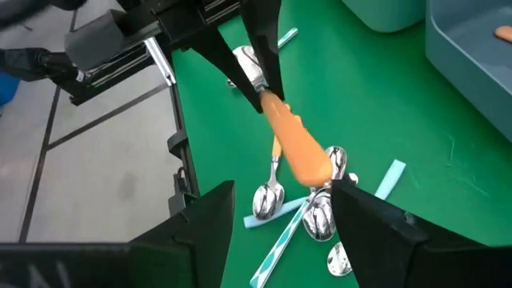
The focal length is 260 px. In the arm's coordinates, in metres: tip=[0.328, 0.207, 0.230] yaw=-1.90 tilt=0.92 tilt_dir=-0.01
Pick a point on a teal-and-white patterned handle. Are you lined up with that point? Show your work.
Teal-and-white patterned handle: at (282, 244)
Going straight down, the gripper lands at: (343, 251)
Offset right in the image ≈ -0.069 m
Offset up in the image ≈ 0.010 m
Image right, in the arm's axes = (cos(yaw), sin(yaw)) = (cos(-1.90), sin(-1.90)) = (-0.323, -0.946)
Image up, in the arm's axes = (-sin(yaw), cos(yaw)) = (0.946, -0.323)
Move = offset right × image right + offset up × image up = -0.069 × (-0.323, -0.946) + 0.010 × (0.946, -0.323) = (0.032, 0.062) m
Goal = tip + move = (0.328, 0.207) + (0.032, 0.062) = (0.360, 0.269) m
Distance to move = √(0.032² + 0.062²) = 0.070 m
Lined up (within 0.02 m)? 0.070 ≥ 0.02, so no
